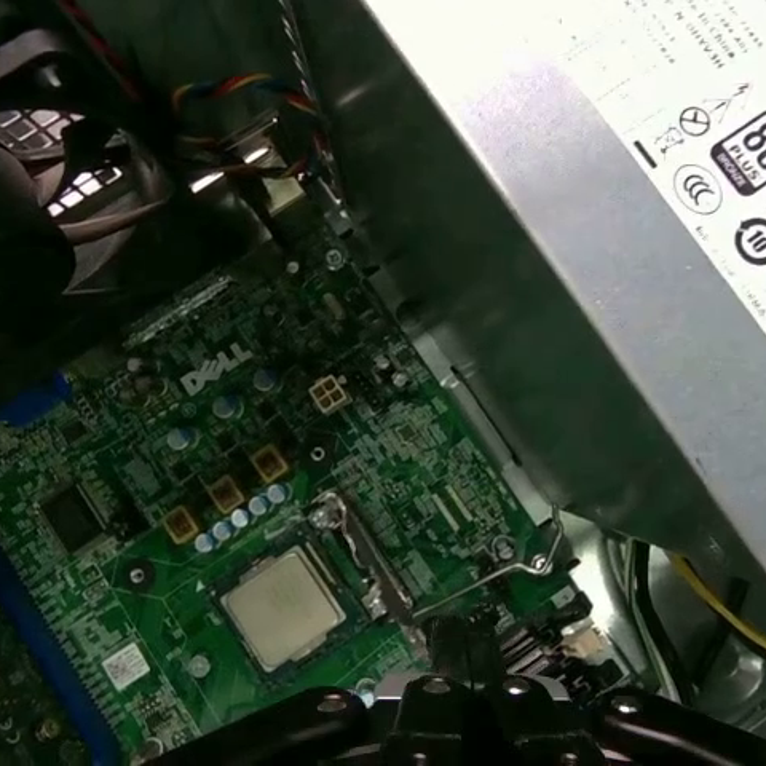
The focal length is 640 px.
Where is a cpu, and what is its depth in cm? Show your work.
Location: (283, 608)
Endpoints: (254, 566), (311, 651)
Apparent span = √((311 - 254)² + (651 - 566)²) = 102 px
Real span ≈ 3.5 cm
Distance from the camera = focal length × real span / apparent span = 640 × 3.5 / 102 = 22.0 cm
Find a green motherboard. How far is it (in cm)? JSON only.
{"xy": [153, 479], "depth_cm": 22.1}
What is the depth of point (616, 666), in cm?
20.1
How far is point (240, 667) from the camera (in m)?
0.214
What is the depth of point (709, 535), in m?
0.095
